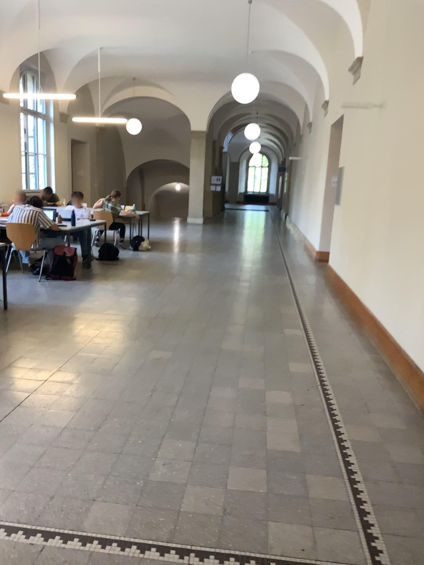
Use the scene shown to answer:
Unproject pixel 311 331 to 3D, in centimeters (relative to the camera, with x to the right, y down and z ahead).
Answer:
(103, 56, 484)

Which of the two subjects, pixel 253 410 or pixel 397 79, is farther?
pixel 397 79

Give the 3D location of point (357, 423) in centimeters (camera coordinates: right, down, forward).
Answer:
(94, 95, 303)

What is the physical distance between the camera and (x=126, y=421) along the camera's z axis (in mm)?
2924

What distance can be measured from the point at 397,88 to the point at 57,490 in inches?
167

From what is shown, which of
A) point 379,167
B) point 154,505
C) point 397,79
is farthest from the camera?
point 379,167

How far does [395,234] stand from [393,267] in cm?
31

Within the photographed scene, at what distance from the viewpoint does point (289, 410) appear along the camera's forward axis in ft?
10.5

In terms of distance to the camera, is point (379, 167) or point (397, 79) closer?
point (397, 79)

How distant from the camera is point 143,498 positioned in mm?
2219

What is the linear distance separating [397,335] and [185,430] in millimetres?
2216

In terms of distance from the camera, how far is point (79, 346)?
4.13 meters

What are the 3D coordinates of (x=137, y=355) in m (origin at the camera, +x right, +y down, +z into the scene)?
(-0.63, 0.67, 4.00)

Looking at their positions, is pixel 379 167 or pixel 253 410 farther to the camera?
pixel 379 167

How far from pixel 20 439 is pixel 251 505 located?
1.36m

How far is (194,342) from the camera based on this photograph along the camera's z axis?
4.38 metres

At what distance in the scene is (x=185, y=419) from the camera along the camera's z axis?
299cm

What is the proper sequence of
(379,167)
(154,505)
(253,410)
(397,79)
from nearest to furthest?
(154,505)
(253,410)
(397,79)
(379,167)

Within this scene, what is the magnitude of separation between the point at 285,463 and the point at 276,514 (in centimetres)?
44

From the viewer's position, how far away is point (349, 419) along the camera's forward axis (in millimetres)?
3084

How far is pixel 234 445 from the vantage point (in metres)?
2.72

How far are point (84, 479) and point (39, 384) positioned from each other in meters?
1.22

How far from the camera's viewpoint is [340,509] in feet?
7.24
